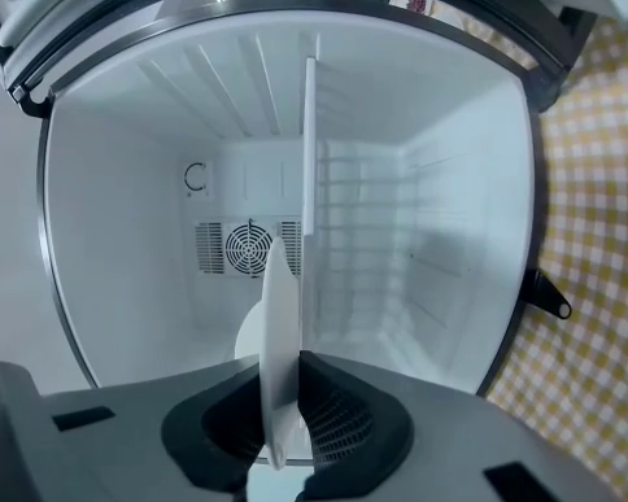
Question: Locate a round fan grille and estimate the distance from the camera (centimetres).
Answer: (249, 248), 29.5 cm

